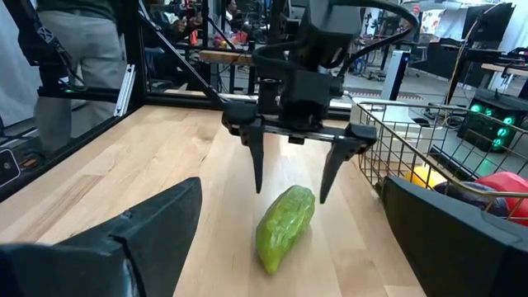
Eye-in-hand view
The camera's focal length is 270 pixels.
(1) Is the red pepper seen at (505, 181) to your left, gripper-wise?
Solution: no
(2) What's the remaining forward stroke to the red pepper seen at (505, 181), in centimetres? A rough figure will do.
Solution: The red pepper seen at (505, 181): 18 centimetres.
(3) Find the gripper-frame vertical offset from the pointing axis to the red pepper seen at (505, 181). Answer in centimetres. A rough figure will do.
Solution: The gripper should go 9 centimetres down.
